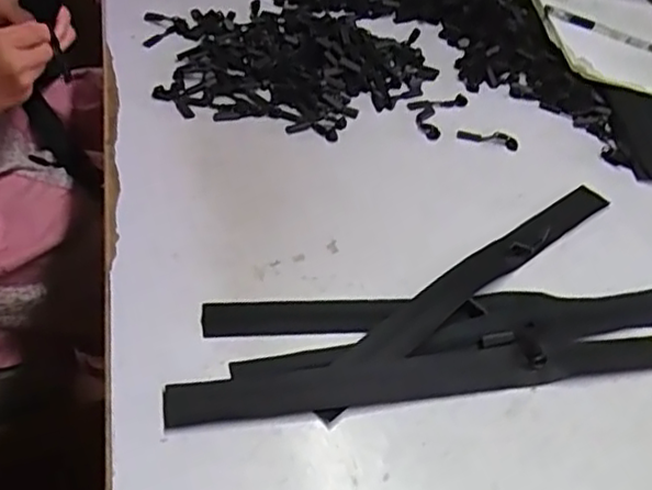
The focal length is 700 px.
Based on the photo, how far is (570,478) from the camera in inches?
16.72

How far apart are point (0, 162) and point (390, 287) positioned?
0.446 m

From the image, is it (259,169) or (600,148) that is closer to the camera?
(259,169)

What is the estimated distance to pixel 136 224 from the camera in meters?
0.534

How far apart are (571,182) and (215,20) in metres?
0.427

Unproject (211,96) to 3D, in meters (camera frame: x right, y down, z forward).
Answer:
(-0.110, -0.142, 0.666)

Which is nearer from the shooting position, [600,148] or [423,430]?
[423,430]

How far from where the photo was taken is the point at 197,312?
0.478m

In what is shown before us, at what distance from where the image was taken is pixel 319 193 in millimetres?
586

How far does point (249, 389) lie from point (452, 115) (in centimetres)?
38.5

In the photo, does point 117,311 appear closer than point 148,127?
Yes

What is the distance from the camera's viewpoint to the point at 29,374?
0.784 metres

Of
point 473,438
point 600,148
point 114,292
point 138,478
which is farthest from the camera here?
point 600,148

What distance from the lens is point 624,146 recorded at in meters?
0.683

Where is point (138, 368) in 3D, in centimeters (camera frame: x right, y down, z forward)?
(-11.9, 7.8, 44.3)

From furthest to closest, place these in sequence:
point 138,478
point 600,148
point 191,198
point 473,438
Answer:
point 600,148 → point 191,198 → point 473,438 → point 138,478

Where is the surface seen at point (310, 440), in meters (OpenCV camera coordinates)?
(-0.010, 0.118, 0.422)

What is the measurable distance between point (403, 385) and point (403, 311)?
0.203ft

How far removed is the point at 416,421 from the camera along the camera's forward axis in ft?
1.447

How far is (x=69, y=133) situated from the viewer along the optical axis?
2.600 ft

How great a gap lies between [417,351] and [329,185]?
0.182 meters

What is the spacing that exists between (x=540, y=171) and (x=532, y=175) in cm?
1.1

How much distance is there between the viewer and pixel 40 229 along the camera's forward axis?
2.286 feet
